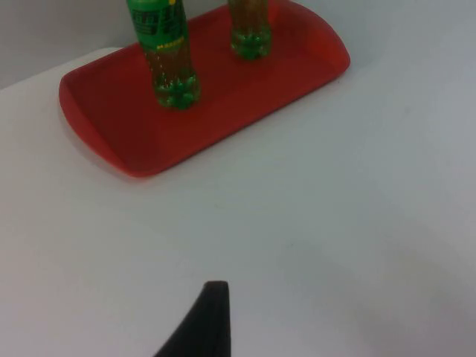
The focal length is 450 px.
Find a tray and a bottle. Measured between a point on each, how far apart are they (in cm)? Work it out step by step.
Tray: pixel (109, 105), depth ≈ 63.0 cm
Bottle: pixel (159, 20), depth ≈ 50.6 cm
Gap across the image ≈ 11.6 cm
Depth gap = 63.0 − 50.6 = 12.4 cm
Straight-line distance = √(gap across the image² + depth gap²) = √(11.6² + 12.4²) = 17.0 cm
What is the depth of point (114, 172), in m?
0.553
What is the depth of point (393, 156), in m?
0.529
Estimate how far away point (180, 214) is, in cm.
50.3
